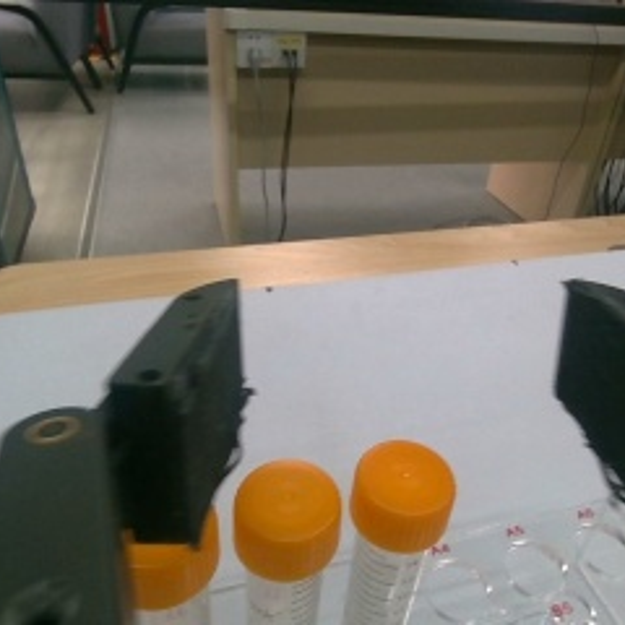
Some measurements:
Input: Judging by the image, how wide do you think the orange cap near x=287, y=503 is, in mm?
Output: Approximately 19 mm.
Input: The small orange-capped jar near x=173, y=569 or the orange cap near x=287, y=503, which one's closer?
Output: The small orange-capped jar sits closer.
Input: Looking at this photo, what's the depth of the orange-capped tube near x=402, y=488, in mm?
Output: Estimated at 112 mm.
